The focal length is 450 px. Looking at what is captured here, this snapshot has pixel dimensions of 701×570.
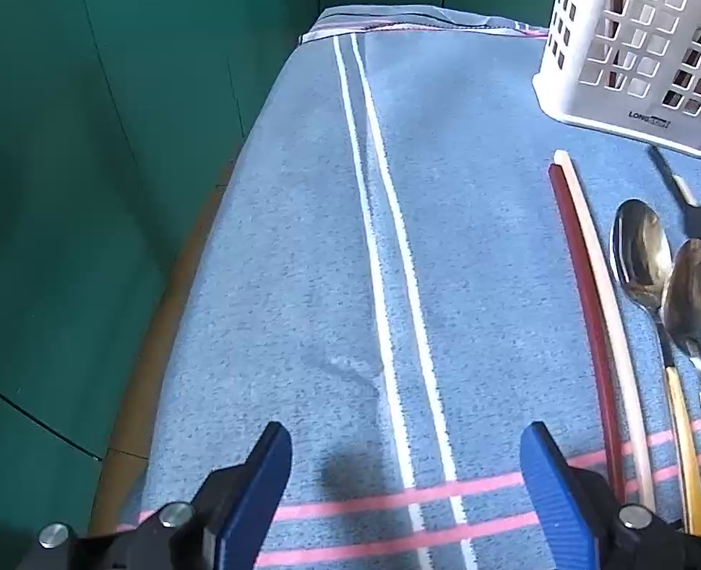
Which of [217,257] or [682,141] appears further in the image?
[682,141]

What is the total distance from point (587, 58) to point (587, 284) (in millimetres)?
151

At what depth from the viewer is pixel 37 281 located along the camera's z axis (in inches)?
16.22

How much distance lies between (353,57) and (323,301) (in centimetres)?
20.6

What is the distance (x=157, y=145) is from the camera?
629mm

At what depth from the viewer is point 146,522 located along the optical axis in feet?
0.23

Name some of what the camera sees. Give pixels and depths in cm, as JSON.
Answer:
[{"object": "white slotted utensil holder", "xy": [656, 22], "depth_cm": 18.0}, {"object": "red chopstick", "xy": [593, 318], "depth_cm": 16.3}, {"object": "blue striped cloth", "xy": [332, 290], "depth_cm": 17.7}]

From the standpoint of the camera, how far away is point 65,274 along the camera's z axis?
0.46 m

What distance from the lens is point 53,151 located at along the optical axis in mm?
404

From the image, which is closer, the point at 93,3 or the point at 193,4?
the point at 93,3

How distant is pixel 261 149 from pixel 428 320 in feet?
0.44

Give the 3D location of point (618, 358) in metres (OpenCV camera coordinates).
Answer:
(0.106, 0.028, 0.152)

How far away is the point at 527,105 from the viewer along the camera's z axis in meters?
0.27

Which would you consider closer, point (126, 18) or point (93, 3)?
point (93, 3)

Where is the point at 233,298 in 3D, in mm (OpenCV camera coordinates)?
(-48, 5, 176)

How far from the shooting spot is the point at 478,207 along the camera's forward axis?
0.20m

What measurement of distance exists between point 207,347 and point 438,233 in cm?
10.9

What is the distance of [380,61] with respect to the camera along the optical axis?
287mm
